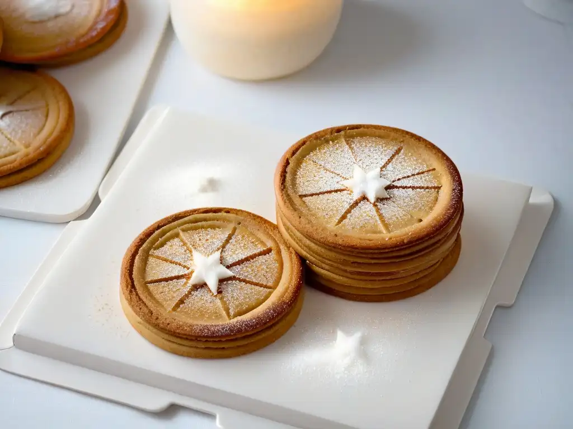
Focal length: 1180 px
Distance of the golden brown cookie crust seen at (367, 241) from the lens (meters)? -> 0.449
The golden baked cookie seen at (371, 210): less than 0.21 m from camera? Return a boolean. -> false
